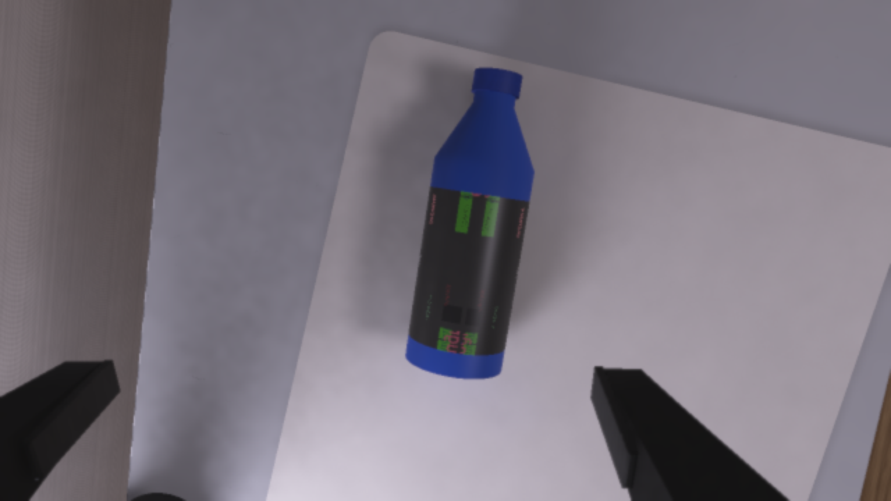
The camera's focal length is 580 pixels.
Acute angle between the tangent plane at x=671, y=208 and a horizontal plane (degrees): 0
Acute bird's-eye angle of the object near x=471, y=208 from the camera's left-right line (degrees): 81
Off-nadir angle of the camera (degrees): 8
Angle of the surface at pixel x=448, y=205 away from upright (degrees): 60
